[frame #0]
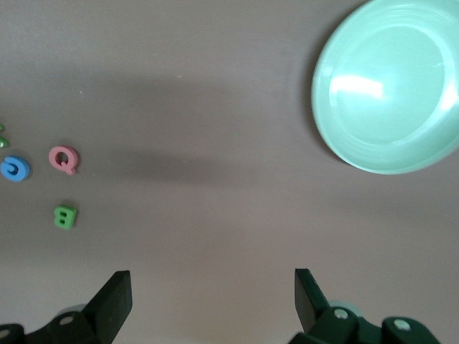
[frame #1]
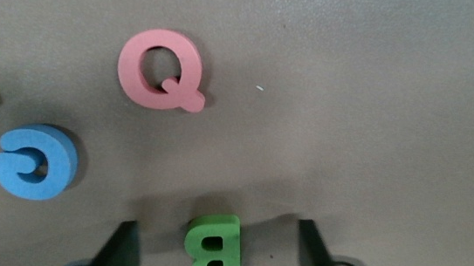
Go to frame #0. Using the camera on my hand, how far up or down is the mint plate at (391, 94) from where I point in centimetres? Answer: Up: 13.4 cm.
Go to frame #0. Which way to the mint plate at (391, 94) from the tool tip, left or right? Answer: Right.
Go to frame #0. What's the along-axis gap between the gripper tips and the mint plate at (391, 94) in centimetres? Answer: About 17.9 cm.
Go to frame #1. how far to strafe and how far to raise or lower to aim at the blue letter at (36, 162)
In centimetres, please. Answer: Left: 7.5 cm / up: 4.0 cm.
